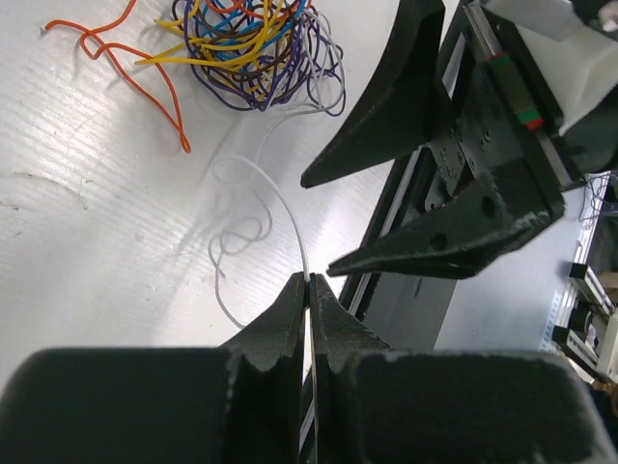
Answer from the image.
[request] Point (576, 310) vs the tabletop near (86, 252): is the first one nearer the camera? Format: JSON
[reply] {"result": false}
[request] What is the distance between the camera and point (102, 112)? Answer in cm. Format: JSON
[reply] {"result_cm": 20}
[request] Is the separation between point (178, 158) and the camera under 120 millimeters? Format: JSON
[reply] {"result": false}
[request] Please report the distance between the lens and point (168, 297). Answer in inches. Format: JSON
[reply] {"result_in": 9}
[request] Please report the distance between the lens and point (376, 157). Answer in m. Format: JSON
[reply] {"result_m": 0.22}
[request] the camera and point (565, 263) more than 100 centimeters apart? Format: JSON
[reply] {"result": false}
